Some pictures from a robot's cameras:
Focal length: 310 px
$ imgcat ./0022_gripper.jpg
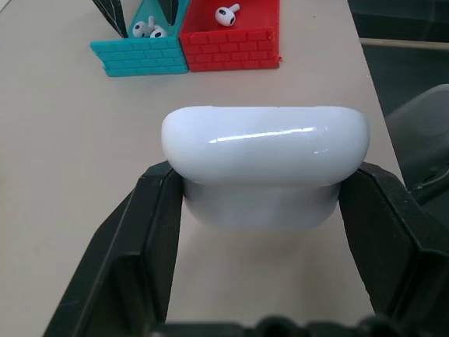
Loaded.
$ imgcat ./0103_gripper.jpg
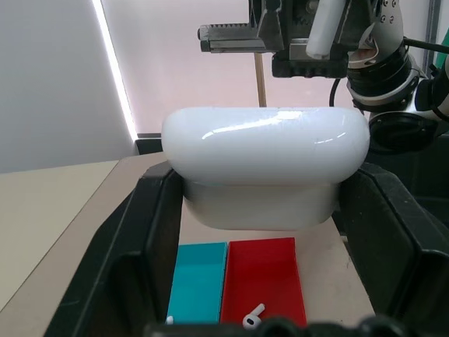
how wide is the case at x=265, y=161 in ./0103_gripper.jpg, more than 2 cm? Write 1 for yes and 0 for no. 1
